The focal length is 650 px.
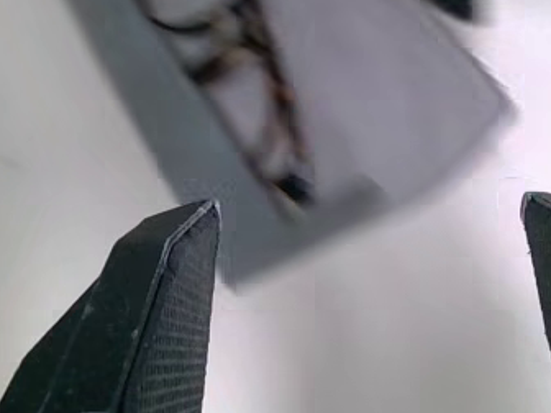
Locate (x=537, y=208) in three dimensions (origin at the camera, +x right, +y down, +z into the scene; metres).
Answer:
(0.040, 0.000, 0.098)

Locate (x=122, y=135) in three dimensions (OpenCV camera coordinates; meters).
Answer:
(-0.052, -0.025, 0.223)

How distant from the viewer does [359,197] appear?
8.96 inches

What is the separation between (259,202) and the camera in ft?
0.719

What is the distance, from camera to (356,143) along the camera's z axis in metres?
0.239

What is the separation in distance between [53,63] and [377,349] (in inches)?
5.88

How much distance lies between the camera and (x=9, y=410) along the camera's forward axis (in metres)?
0.062

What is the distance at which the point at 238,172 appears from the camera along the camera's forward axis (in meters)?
0.223

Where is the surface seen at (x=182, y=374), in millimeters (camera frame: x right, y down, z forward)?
(-11, 20, 78)

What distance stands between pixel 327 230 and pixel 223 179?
1.53 inches

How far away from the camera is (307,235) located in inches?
8.53

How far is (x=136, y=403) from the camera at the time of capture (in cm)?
6.5

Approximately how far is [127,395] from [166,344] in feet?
0.035

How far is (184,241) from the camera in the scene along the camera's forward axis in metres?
0.083

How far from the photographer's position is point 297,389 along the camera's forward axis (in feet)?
0.626

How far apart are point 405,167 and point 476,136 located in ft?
0.113
